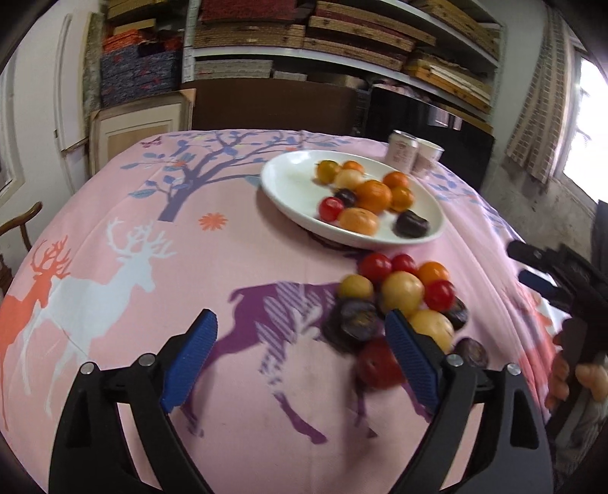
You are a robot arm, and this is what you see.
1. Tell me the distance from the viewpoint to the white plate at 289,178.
13.0 inches
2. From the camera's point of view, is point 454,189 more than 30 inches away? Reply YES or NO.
NO
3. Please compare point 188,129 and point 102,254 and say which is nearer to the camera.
point 102,254
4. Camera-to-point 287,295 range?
7.6 inches
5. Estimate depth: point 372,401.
5.2 inches
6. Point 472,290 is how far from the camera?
8.8 inches
